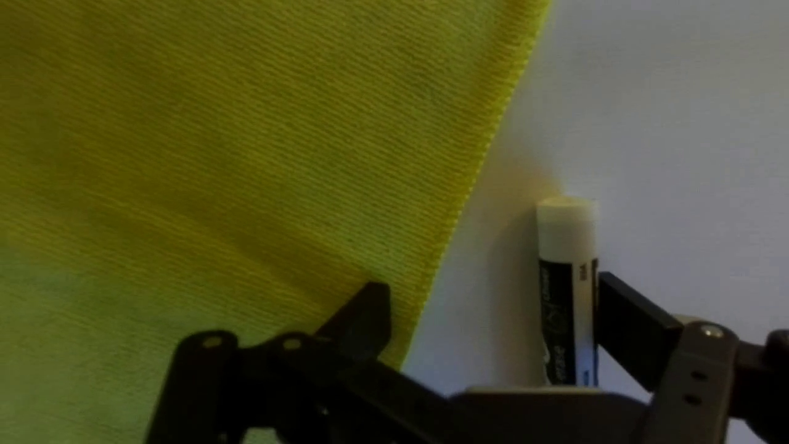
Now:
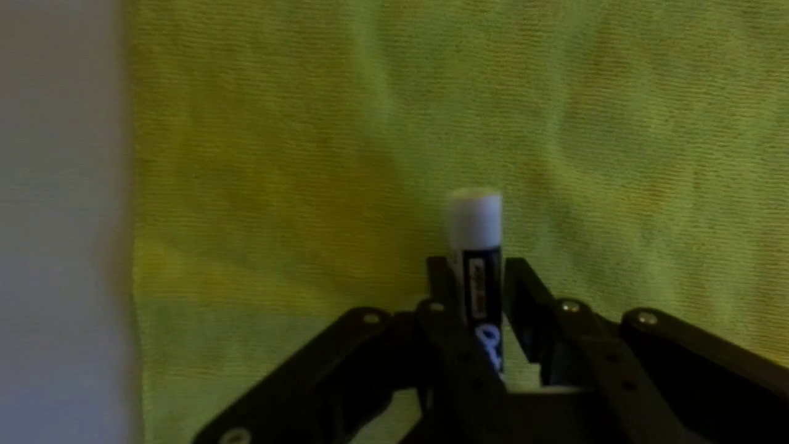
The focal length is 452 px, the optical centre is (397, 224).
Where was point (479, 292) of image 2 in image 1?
moved
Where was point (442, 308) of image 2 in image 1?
on the gripper
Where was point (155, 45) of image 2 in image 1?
out of view
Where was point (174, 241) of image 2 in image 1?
out of view
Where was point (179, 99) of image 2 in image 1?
out of view
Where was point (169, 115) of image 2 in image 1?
out of view
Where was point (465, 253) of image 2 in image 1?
moved
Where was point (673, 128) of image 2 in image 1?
out of view
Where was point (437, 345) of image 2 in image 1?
on the gripper
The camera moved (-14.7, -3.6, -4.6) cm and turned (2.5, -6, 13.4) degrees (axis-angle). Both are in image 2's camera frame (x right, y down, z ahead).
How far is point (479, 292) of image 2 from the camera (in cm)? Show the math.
In image 1: it moved, so can't triangulate
Depth by eye: about 15.7 cm
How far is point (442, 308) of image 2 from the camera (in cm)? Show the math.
In image 1: it moves with the camera, so can't triangulate
Depth by eye: about 12.6 cm
